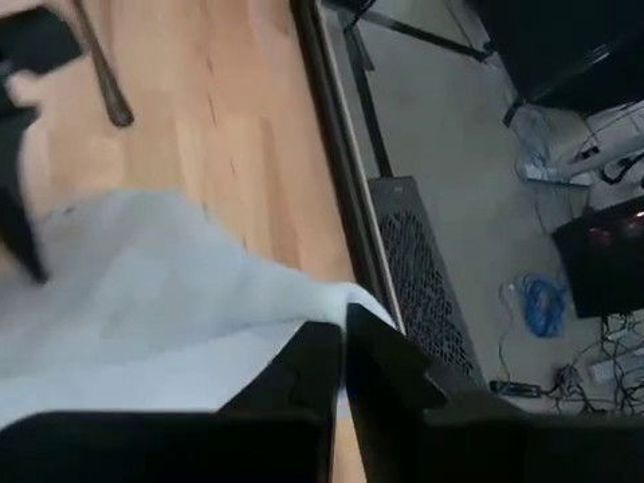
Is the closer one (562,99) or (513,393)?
(513,393)

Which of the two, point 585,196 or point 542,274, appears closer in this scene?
point 542,274

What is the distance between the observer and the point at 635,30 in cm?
209.3

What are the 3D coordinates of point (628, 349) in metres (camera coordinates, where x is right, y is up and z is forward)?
(1.501, -0.531, 2.209)

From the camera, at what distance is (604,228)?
82.85 inches

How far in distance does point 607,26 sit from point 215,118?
97.93 inches

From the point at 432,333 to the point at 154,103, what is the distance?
1.867 feet

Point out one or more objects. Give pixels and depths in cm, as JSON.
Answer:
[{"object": "metal utensil", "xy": [103, 74], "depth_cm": 30.8}]

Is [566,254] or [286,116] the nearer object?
[286,116]

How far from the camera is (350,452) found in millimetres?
329

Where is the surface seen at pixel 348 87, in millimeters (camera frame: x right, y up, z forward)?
(100, 606, 1733)

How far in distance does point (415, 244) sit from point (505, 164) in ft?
5.55

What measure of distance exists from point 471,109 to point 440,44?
36.9 cm

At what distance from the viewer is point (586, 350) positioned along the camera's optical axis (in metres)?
2.09

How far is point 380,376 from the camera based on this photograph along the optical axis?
73mm

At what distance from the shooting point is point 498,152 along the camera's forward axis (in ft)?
7.34

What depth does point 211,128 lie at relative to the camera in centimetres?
34.8

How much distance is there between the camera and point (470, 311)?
1716mm
